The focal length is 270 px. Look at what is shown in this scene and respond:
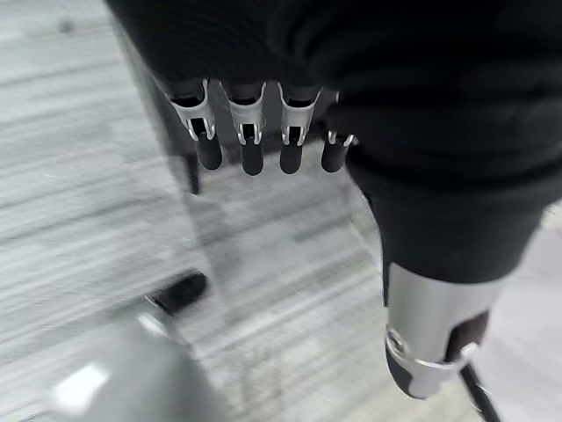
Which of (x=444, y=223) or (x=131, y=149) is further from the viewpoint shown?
(x=131, y=149)

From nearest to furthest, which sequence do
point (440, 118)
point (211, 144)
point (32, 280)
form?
1. point (440, 118)
2. point (211, 144)
3. point (32, 280)

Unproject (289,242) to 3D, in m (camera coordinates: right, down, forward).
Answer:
(0.006, 0.038, 0.685)

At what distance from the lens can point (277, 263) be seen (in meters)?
0.67

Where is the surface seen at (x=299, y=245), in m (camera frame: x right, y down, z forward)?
(0.030, 0.047, 0.688)

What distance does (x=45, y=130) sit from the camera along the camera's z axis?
2.159ft

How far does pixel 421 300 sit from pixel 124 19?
0.12 metres

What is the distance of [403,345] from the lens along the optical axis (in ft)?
0.35

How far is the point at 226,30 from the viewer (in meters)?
0.07

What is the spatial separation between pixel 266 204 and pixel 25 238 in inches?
20.61

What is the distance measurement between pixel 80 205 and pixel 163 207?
0.18m

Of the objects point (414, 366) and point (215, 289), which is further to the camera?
point (215, 289)

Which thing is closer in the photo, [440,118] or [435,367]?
[440,118]

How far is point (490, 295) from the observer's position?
8.8cm

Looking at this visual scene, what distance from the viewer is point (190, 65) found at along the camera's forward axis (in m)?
0.08

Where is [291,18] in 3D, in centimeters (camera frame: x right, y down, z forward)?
(0.1, -4.4, 5.8)

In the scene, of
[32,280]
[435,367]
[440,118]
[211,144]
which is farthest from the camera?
[32,280]

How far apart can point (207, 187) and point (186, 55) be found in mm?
617

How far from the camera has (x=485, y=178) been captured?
61mm

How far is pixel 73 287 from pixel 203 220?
296mm

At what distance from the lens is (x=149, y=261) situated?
61.3cm

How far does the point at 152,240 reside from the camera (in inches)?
24.64

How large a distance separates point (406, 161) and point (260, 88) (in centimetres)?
9.7
